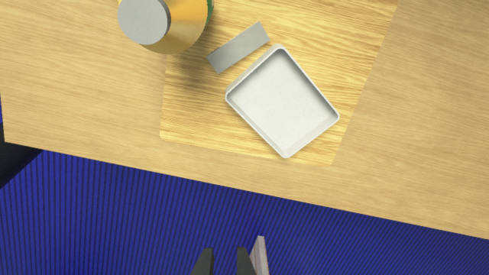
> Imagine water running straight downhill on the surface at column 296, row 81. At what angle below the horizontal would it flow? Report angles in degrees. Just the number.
0
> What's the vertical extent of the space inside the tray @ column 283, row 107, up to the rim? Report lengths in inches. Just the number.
0.8
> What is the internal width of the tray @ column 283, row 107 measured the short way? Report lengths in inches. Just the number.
3.9
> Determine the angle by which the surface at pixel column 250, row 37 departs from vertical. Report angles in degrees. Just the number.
90
